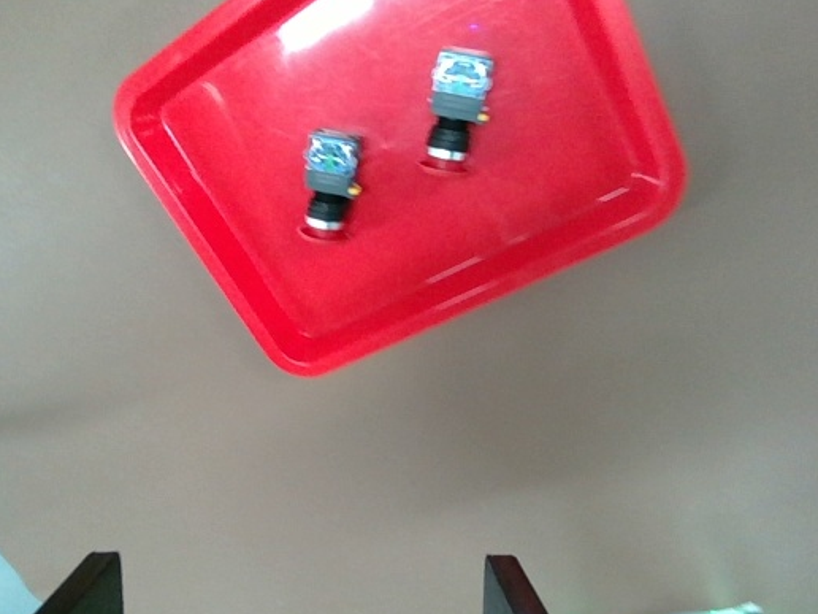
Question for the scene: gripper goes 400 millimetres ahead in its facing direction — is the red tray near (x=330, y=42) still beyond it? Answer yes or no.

no

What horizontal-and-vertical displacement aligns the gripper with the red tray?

right 0 millimetres, then up 238 millimetres

